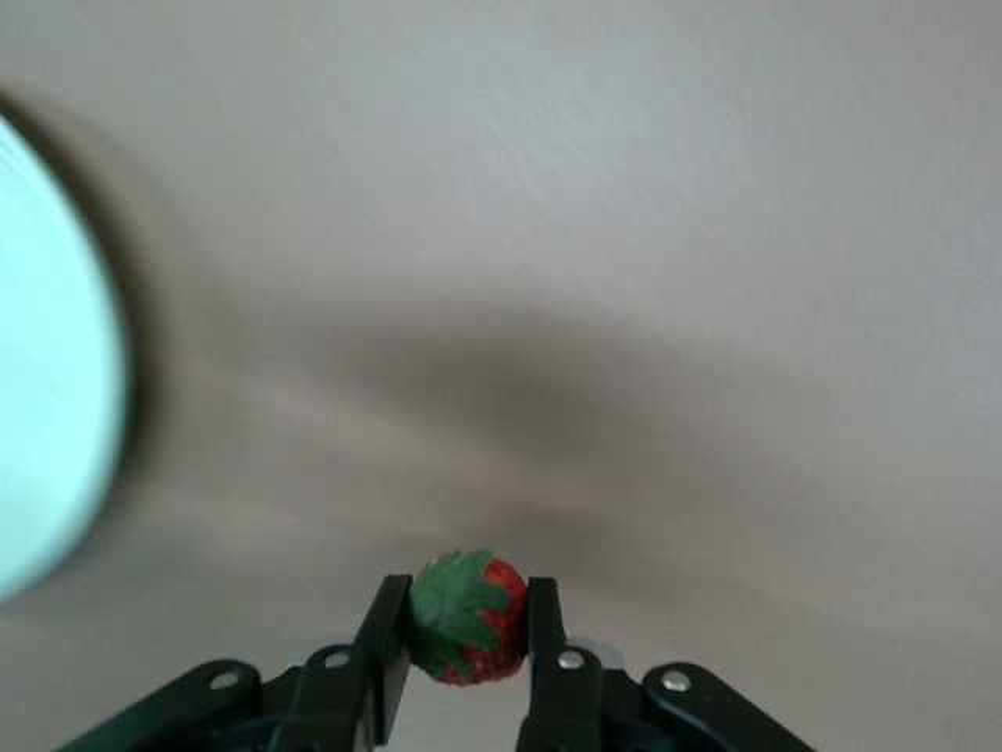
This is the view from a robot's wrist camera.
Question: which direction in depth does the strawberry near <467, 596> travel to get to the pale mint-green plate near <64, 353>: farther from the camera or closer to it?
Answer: farther

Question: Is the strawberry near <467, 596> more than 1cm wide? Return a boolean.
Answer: true

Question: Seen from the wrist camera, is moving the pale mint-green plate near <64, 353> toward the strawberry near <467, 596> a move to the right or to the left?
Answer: right

